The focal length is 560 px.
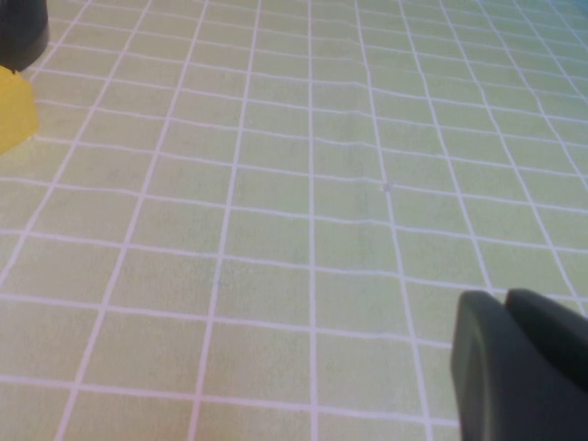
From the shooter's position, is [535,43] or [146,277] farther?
[535,43]

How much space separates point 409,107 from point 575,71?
8.61 inches

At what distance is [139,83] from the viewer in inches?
16.78

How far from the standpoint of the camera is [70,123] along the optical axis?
1.248 ft

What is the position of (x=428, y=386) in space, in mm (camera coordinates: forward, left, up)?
(289, -70, -80)

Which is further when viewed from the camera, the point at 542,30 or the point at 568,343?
the point at 542,30

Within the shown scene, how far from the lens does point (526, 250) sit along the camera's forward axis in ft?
1.258

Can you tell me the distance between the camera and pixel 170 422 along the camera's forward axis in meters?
0.250

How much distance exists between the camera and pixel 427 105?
48.4 centimetres

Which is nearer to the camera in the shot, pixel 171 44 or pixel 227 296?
pixel 227 296

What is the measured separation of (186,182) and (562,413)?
1.037ft

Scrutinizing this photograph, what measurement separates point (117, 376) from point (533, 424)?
229 mm

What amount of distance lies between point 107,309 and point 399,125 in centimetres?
27.6

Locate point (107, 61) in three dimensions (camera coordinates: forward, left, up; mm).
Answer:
(440, 144, 134)

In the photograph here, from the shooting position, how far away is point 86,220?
33.0cm

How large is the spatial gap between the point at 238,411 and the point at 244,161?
7.28 inches

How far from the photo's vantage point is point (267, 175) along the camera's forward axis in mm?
384

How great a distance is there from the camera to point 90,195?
343 millimetres

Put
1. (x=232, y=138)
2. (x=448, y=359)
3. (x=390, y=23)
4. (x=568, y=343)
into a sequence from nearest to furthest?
(x=568, y=343) < (x=448, y=359) < (x=232, y=138) < (x=390, y=23)

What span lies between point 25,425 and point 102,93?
253mm

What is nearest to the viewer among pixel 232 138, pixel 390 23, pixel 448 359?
pixel 448 359

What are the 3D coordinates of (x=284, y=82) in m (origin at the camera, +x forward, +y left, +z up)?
(0.465, 0.007, 0.125)

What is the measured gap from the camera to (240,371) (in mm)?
277
